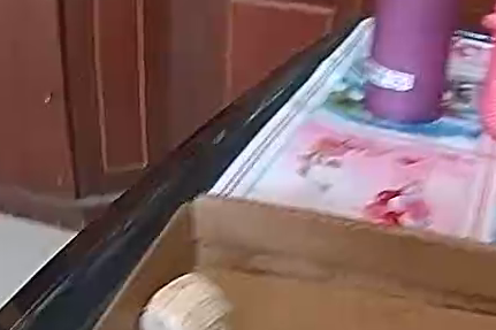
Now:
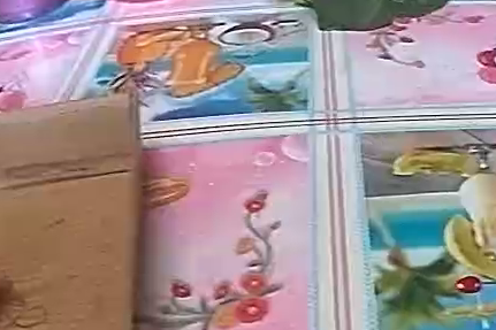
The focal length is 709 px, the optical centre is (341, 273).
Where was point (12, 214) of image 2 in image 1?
out of view
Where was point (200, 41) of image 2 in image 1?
out of view
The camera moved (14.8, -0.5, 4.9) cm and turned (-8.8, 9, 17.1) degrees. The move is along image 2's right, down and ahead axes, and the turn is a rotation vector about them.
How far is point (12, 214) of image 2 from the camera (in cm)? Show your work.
Match in image 1: out of view, so can't triangulate
Estimated depth ≈ 29.0 cm
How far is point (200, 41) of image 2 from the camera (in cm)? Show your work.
Match in image 1: out of view, so can't triangulate
Estimated depth ≈ 40.9 cm
